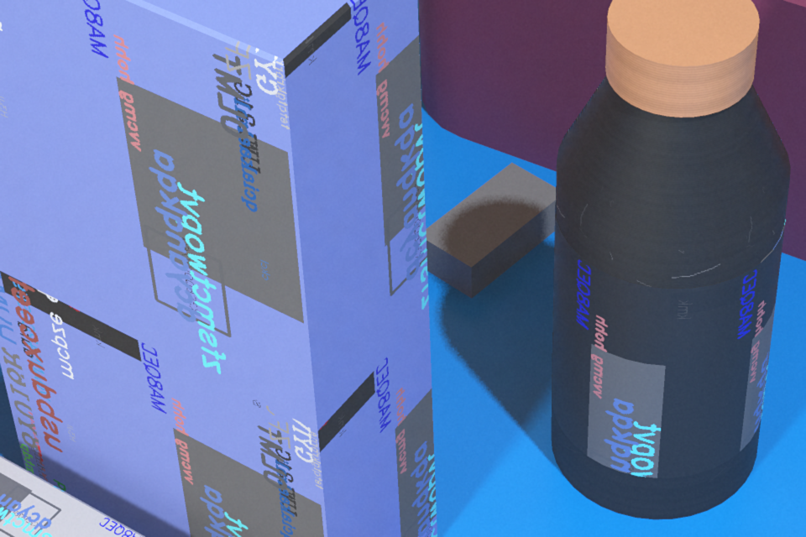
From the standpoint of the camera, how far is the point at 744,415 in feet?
1.617

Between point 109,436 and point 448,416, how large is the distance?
3.59 inches

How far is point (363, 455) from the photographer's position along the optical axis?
1.480ft

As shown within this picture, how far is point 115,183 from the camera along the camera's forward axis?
0.417 m

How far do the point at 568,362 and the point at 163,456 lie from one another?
3.63 inches

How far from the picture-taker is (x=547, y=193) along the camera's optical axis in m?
0.572

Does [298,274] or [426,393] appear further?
[426,393]

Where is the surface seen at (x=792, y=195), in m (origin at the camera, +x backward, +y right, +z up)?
(-0.554, 0.098, 0.018)

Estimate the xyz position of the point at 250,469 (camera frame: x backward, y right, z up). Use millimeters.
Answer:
(-453, -31, -42)

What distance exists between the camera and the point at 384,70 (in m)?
0.395

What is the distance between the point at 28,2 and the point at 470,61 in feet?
0.678

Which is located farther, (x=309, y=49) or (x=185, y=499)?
(x=185, y=499)

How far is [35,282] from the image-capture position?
1.503 ft

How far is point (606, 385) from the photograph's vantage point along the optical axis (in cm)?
48.1

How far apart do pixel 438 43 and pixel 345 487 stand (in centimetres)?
17.5

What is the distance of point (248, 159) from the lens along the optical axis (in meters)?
0.387

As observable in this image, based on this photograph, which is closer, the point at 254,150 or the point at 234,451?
the point at 254,150
